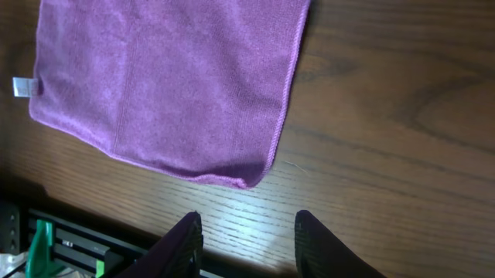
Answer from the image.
how much further forward from fingertips to the purple cloth near (164, 73)
18.0 centimeters
how much further forward from fingertips to the small white care label
20.5 centimeters
The small white care label, left of the hand or right of it?
Left
The purple cloth near (164, 73), left of the hand or right of it?
Left
